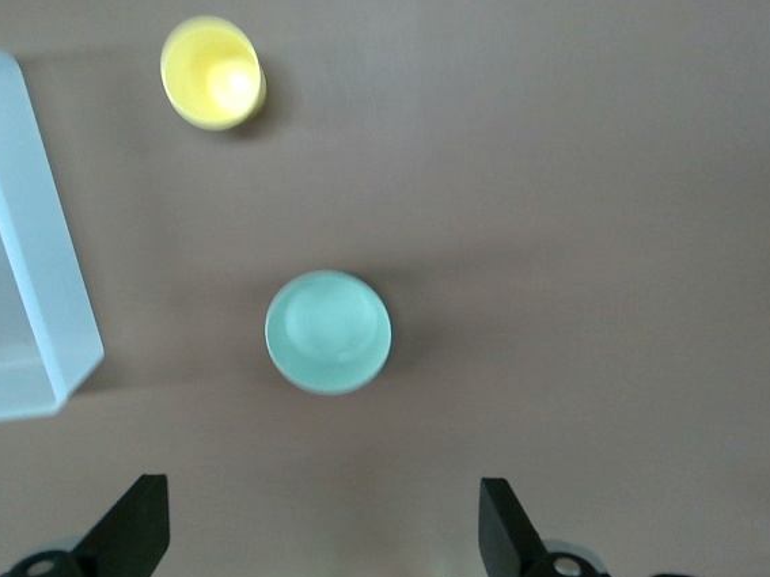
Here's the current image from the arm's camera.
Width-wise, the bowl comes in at 127 mm.
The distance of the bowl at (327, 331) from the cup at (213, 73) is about 269 mm.
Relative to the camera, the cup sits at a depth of 474 mm.
